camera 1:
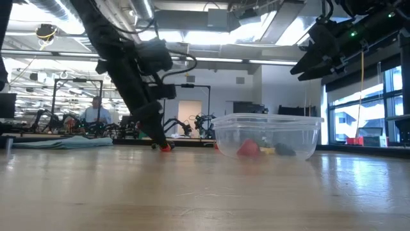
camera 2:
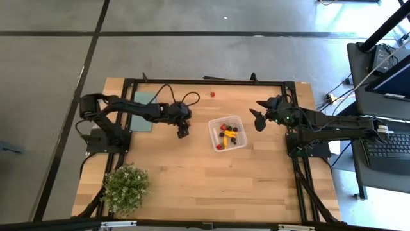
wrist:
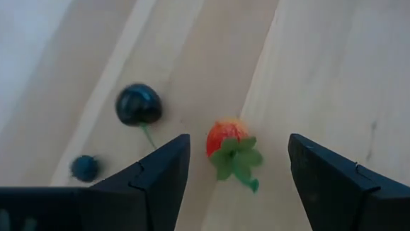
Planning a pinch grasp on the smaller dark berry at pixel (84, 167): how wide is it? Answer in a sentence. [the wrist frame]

Measured across, the smaller dark berry at pixel (84, 167) comes to 1.5 cm.

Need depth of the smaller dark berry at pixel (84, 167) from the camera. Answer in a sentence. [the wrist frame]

From the lens, the smaller dark berry at pixel (84, 167) is about 12.2 cm away.

